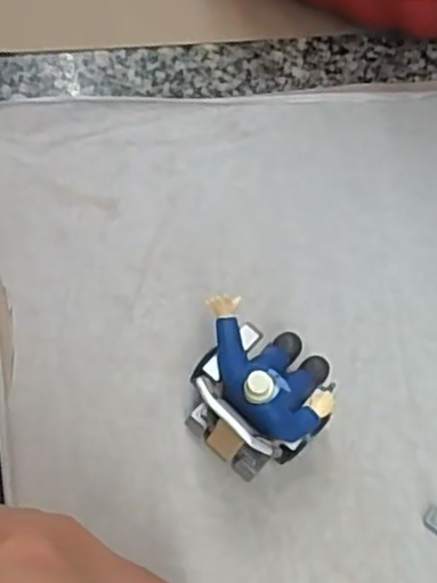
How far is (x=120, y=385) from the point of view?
279mm

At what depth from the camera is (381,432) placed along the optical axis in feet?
0.92

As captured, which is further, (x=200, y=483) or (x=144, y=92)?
(x=144, y=92)

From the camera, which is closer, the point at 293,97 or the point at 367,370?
the point at 367,370

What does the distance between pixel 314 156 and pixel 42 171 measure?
117mm

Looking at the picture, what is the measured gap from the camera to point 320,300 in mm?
301

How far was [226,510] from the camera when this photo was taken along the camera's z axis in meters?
0.26

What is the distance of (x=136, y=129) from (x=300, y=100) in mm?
76

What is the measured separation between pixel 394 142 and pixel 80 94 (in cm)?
14.1

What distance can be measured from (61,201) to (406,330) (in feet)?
0.50

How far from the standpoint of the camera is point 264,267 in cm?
30.4

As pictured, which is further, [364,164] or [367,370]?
[364,164]

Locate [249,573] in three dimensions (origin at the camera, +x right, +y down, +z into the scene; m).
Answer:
(0.011, 0.100, 0.254)

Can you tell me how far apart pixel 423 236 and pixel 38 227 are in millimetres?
163

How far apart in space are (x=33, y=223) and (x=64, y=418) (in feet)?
0.27

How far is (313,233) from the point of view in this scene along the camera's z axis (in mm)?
312

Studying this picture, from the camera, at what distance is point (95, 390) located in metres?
0.28

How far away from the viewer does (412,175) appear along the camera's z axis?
328mm

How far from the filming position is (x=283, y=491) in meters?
0.27

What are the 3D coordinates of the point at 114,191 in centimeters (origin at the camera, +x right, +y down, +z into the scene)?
(-4.4, -4.2, 31.6)

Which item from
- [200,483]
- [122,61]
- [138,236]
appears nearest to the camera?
[200,483]

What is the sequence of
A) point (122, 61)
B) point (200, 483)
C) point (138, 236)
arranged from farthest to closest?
point (122, 61) → point (138, 236) → point (200, 483)

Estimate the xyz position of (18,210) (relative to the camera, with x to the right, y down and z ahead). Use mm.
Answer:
(-81, -33, 306)
